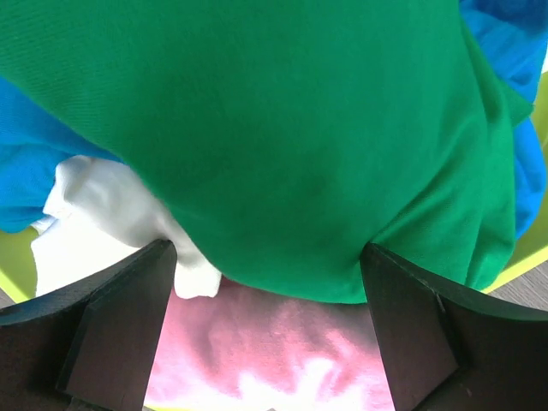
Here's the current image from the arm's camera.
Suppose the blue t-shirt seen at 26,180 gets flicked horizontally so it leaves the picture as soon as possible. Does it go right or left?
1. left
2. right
1.
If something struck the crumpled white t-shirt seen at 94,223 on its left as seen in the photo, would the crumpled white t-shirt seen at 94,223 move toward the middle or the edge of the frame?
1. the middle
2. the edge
1.
